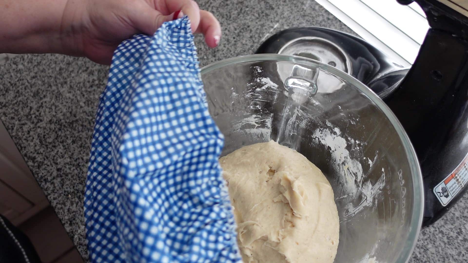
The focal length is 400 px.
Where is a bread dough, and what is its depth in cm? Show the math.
Location: (280, 205)
Endpoints: (241, 148), (319, 261)
Apparent size = sqrt((319 - 241)^2 + (261 - 148)^2) = 137 px
Actual size: about 12.3 cm
Distance from the camera = focal length * actual size / apparent size = 400 * 12.3 / 137 = 35.9 cm
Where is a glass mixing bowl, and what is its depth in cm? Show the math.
Location: (328, 144)
Endpoints: (233, 58), (418, 228)
Apparent size = sqrt((418 - 233)^2 + (228 - 58)^2) = 251 px
Actual size: about 23.9 cm
Distance from the camera = focal length * actual size / apparent size = 400 * 23.9 / 251 = 38.1 cm
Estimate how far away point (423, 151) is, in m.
0.35
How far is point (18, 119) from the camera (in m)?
0.45
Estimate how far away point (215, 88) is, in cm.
38.2
